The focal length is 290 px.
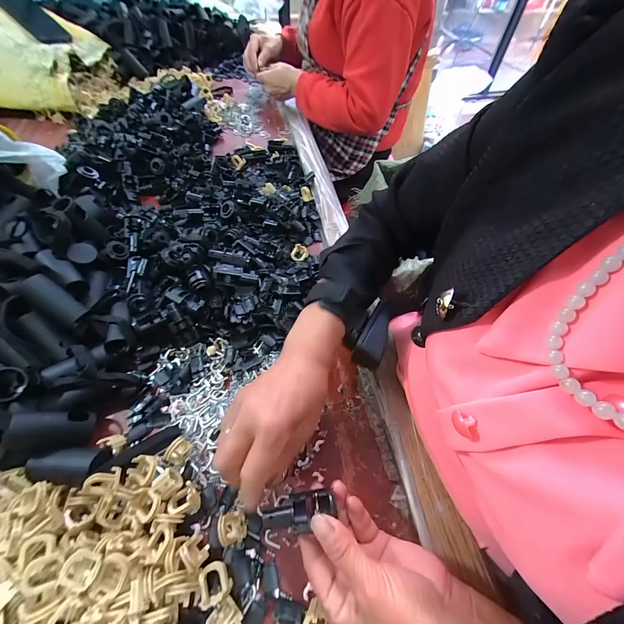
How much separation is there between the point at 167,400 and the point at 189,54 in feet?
3.358

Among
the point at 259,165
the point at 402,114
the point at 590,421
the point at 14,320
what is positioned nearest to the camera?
the point at 590,421

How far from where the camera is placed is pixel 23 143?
0.421 meters

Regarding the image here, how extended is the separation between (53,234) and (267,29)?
1.107 m

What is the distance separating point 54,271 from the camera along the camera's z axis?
33.6cm

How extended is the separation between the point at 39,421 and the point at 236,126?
2.261 ft

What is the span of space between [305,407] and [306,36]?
730 millimetres

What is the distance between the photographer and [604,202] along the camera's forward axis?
5.03 inches

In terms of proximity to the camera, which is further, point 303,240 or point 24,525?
point 303,240

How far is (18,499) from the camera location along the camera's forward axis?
24.4cm

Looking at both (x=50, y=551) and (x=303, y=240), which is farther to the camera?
(x=303, y=240)

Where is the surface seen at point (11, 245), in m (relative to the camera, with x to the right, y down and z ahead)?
(-0.358, -0.079, 0.343)

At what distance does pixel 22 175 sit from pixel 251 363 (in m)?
0.546

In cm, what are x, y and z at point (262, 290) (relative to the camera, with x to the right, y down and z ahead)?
(-6.2, -2.7, 36.6)

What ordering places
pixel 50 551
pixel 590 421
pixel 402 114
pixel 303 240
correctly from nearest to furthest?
pixel 590 421
pixel 50 551
pixel 303 240
pixel 402 114

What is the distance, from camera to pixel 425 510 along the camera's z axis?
0.830 feet

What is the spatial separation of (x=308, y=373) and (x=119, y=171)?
20.99 inches

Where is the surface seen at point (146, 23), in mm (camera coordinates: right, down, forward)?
(-445, -777, 776)

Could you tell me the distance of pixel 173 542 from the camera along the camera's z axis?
9.22 inches

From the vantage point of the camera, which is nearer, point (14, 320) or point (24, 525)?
point (24, 525)

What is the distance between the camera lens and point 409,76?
61.6cm

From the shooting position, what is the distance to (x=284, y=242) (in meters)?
0.457

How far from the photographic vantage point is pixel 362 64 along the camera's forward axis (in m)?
0.534
